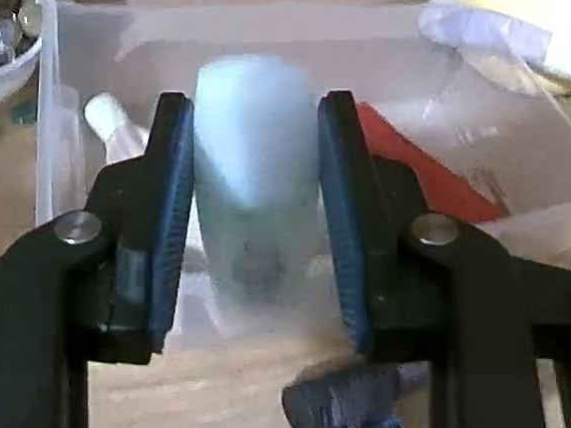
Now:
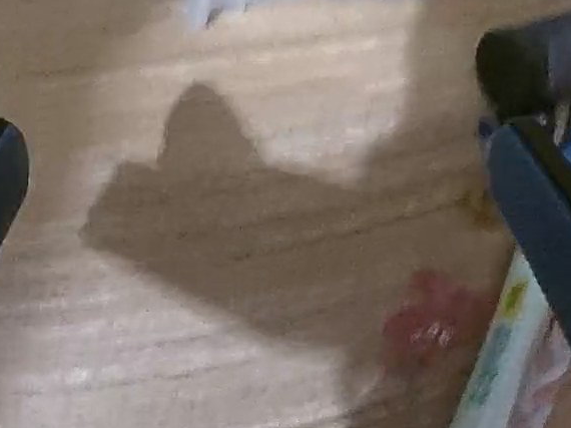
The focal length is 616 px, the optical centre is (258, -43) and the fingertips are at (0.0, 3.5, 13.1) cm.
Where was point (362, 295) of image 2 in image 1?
out of view
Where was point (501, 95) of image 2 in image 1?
[299, 427]
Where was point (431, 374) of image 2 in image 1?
out of view
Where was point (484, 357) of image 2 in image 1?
out of view
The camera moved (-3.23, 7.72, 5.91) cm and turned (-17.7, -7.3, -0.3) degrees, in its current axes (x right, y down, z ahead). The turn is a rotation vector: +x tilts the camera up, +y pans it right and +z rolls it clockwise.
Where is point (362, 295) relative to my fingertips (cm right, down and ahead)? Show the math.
In image 1: out of view, so can't triangulate
Depth by eye ≈ 14.2 cm
Right of the camera ≈ 2.7 cm
Down from the camera ≈ 8.8 cm
From the fingertips = (right, down, depth) - fingertips = (2.7, 8.8, 14.2) - (0.0, 3.5, 13.1) = (2.7, 5.3, 1.1) cm
Is that point where the fingertips would close? no
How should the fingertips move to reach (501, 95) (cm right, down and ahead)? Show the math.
In image 1: (299, 427)
Lens distortion: too large to triangulate
Depth by eye ≈ 17.6 cm
Right of the camera ≈ 7.5 cm
Down from the camera ≈ 4.3 cm
From the fingertips = (right, down, depth) - fingertips = (7.5, 4.3, 17.6) - (0.0, 3.5, 13.1) = (7.5, 0.8, 4.5) cm
Is that point where the fingertips would close? no
